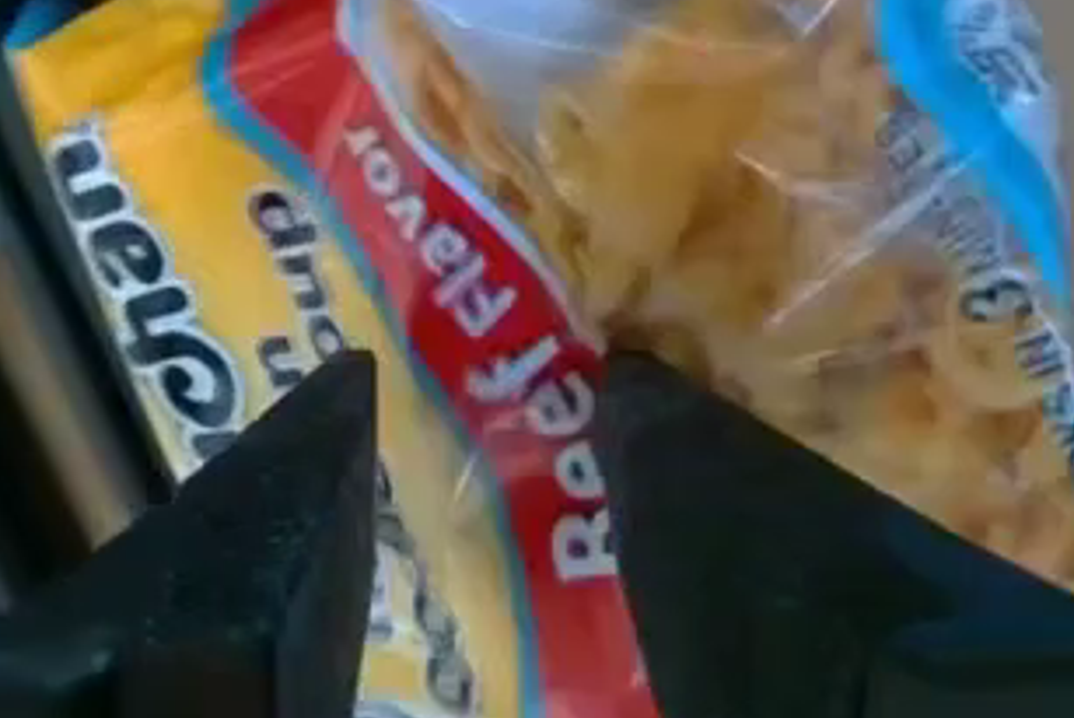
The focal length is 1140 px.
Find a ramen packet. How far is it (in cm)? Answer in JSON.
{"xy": [624, 106], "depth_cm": 10.6}
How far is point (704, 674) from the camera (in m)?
0.080
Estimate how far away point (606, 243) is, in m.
0.107
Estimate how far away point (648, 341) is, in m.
0.111
